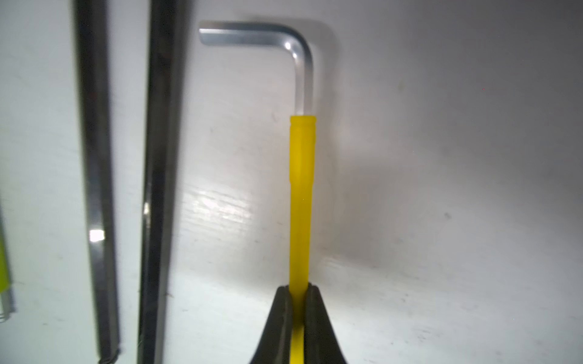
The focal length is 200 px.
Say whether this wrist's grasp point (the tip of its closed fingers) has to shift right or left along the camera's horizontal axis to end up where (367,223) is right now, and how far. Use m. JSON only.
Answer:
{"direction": "right", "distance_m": 0.037}

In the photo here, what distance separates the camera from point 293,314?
0.276 feet

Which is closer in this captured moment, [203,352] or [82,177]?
[82,177]

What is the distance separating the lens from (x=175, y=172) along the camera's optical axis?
0.309 ft

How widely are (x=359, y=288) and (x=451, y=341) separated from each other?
0.216 feet

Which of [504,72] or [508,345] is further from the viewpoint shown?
[508,345]

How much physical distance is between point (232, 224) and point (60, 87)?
0.296ft

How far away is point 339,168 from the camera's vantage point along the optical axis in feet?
0.309

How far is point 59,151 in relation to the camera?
92 millimetres

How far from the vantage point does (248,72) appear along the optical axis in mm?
84

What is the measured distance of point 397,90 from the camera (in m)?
0.086

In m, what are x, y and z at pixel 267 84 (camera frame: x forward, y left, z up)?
(0.085, 0.010, 0.038)

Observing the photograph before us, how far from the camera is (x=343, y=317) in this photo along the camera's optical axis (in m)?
0.115

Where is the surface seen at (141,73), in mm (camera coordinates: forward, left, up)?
(85, 62, 42)

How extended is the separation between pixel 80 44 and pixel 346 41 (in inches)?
4.12

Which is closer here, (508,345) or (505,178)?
(505,178)

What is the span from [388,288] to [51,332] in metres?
0.193

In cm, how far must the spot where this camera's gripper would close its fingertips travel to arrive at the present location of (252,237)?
3.2

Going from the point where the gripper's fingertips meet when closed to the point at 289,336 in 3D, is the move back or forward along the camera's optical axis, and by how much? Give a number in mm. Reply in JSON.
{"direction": "back", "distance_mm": 23}

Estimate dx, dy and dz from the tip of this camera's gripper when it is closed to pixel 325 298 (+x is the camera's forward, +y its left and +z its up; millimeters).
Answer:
(17, -18, -10)

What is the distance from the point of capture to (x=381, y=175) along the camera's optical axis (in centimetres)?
9.5

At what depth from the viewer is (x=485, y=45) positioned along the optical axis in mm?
83

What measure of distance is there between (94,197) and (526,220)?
208 mm

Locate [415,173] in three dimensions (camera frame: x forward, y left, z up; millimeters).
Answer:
(95, -58, 4)

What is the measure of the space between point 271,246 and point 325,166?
4.7 cm
